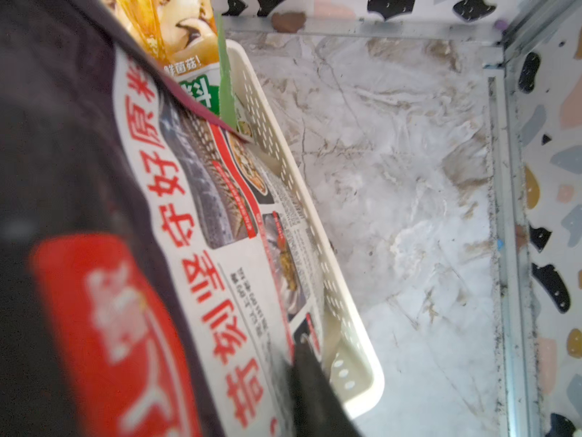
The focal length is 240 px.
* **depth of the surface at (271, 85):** 300 mm
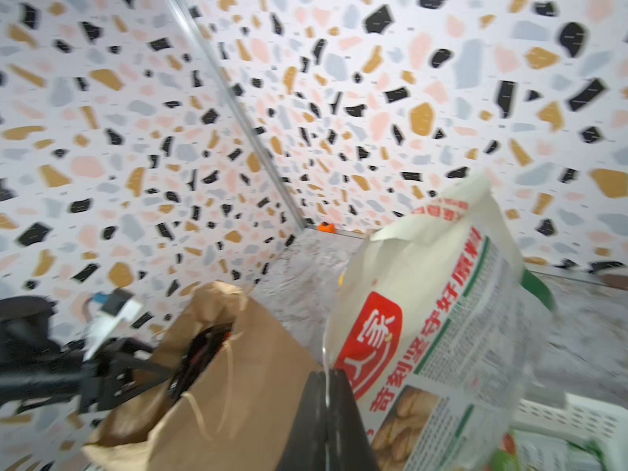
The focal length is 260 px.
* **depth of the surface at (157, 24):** 722 mm
